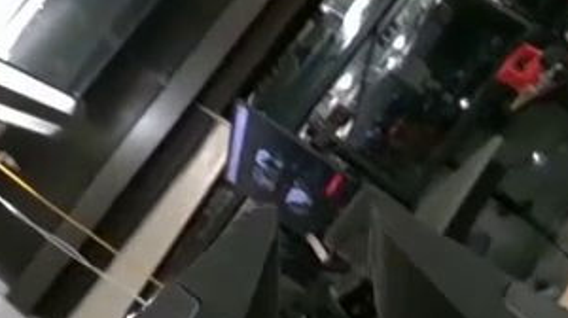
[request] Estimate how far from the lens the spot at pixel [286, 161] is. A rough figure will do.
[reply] approx. 147 centimetres
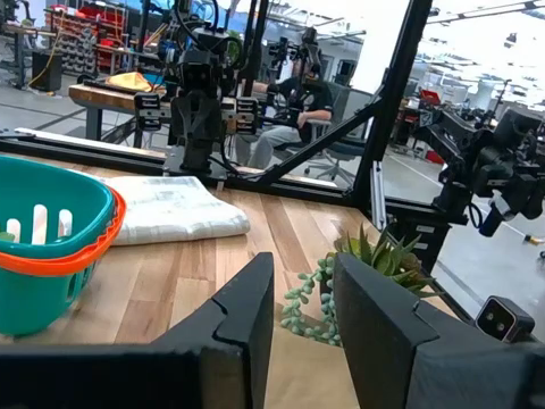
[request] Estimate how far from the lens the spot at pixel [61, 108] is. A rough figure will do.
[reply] approx. 471 centimetres
